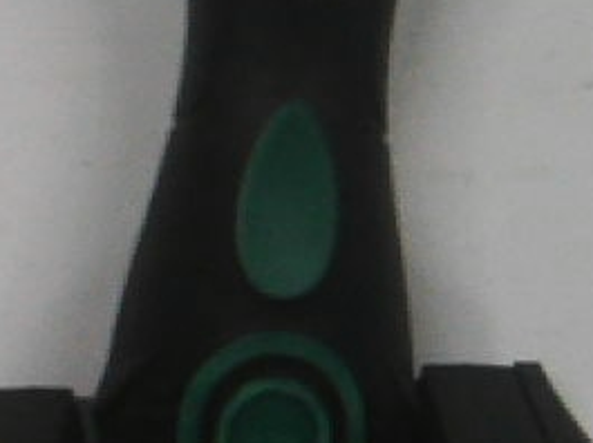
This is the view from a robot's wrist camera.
1. What distance is point (504, 206) from the camera at?
(A) 0.307 m (B) 0.200 m (C) 0.130 m (D) 0.470 m
(C)
2. What's the depth of point (580, 68) in this frame?
(A) 0.043 m (B) 0.074 m (C) 0.128 m
(C)
3. I want the one farther from the camera, point (101, 110) or point (231, 117).
(A) point (101, 110) (B) point (231, 117)
(A)
4. Camera-to-point (50, 92) range?
(A) 0.347 m (B) 0.124 m (C) 0.208 m
(B)
5. What depth would a depth sensor at the camera report for point (502, 403)?
(A) 0.146 m (B) 0.100 m
(B)
6. Not the pixel distance, the real one: how far is point (50, 92) from point (251, 101)?
(A) 0.033 m (B) 0.072 m
(A)
